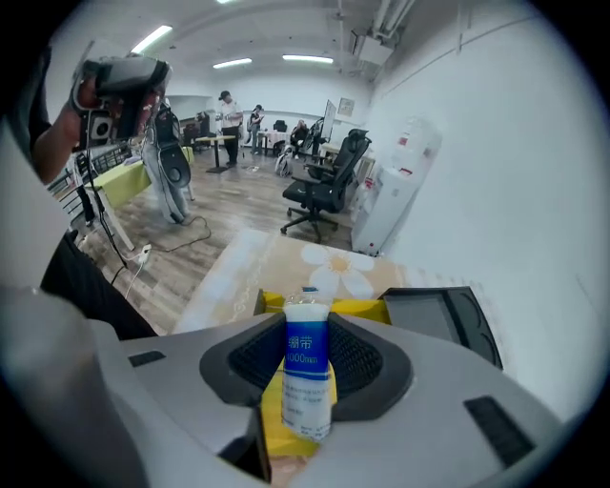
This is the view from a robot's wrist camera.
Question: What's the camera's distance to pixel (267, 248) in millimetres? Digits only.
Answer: 314

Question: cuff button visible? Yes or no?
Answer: No

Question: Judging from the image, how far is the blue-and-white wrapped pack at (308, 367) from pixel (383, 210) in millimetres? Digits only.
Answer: 1335

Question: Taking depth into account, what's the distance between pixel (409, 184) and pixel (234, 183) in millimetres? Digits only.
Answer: 2604

